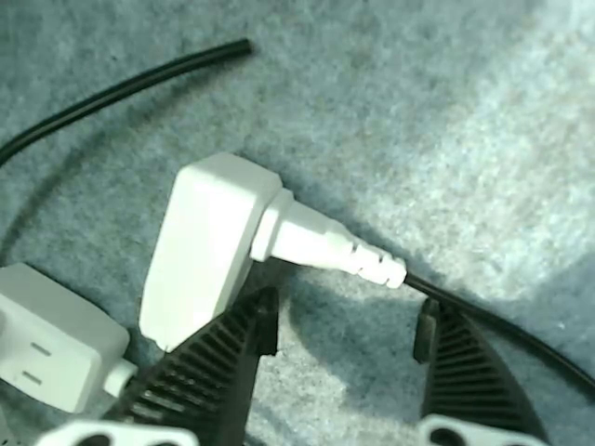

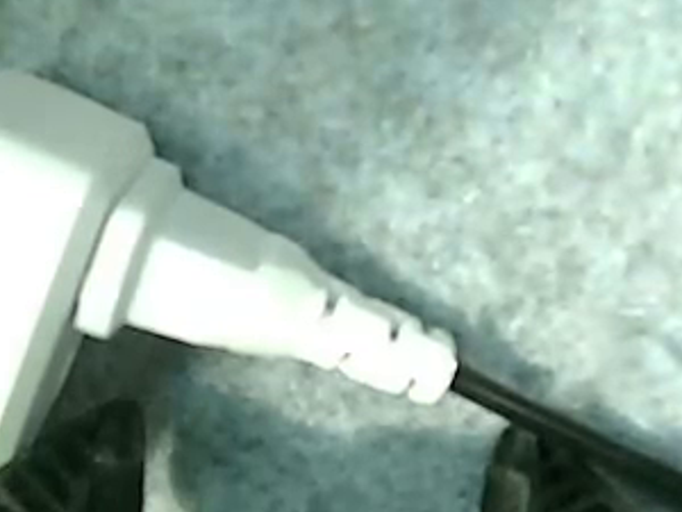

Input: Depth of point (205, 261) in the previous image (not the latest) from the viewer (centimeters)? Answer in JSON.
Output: {"estimate_cm": 9.9}
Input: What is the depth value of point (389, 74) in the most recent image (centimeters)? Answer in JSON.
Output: {"estimate_cm": 11.4}
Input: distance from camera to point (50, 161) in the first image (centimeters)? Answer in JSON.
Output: {"estimate_cm": 13.5}
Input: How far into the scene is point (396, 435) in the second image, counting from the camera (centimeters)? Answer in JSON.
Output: {"estimate_cm": 12.5}
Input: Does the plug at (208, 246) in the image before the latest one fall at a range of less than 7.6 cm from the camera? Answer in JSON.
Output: {"estimate": false}
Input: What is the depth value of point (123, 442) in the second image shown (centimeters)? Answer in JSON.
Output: {"estimate_cm": 10.8}
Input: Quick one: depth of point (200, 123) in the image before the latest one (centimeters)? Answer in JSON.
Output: {"estimate_cm": 12.2}
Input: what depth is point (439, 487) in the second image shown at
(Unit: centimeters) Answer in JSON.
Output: {"estimate_cm": 12.6}
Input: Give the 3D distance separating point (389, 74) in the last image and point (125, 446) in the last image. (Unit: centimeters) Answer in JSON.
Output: {"estimate_cm": 5.0}
